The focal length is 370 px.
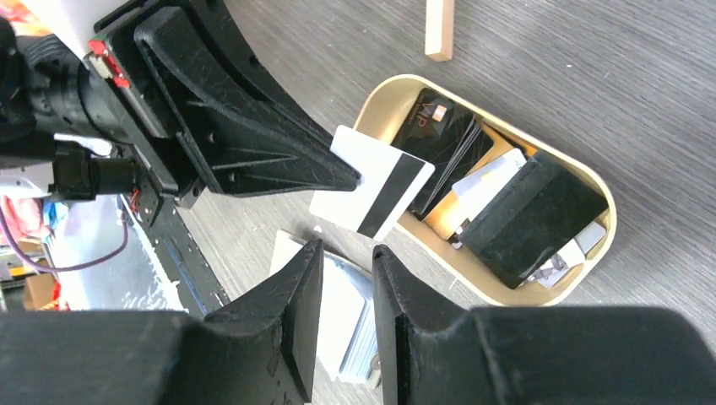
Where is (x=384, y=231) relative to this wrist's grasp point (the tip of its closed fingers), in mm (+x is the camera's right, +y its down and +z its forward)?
(23, -2, 90)

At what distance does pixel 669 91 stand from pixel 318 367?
0.378 m

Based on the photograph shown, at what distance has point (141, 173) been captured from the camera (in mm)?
613

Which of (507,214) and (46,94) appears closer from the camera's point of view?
(46,94)

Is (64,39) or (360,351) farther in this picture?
(360,351)

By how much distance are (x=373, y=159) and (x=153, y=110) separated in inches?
4.27

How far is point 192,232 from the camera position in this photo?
54.2 cm

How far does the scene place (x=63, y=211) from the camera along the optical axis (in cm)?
91.4

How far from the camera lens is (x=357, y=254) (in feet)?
1.169

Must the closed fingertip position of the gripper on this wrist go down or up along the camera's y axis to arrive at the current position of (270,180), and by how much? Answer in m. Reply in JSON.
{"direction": "up", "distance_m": 0.034}

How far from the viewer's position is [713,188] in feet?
0.659

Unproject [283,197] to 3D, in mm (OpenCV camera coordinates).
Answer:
(-80, -11, 415)

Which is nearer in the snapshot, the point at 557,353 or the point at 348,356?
the point at 557,353

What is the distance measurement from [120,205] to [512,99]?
27.75 inches

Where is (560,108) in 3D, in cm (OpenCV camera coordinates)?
(13.9, -6.6, 24.3)

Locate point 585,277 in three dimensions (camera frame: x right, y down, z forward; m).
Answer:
(0.154, 0.046, 0.240)

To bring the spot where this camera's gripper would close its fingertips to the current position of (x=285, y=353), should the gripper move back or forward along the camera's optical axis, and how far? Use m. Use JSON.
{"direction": "back", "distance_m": 0.077}

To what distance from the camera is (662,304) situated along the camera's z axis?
21.7 centimetres

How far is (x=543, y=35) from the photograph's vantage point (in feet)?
0.810

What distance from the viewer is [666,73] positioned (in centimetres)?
21.0

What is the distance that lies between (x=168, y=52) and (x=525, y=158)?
8.57 inches

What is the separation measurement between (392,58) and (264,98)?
170 mm

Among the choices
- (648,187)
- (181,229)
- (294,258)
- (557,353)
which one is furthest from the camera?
(181,229)

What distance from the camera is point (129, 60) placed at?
0.474ft

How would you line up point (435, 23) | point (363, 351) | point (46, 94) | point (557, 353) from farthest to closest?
point (363, 351)
point (435, 23)
point (46, 94)
point (557, 353)

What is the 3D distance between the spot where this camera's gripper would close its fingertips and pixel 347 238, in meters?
0.213

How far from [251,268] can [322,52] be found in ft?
0.886
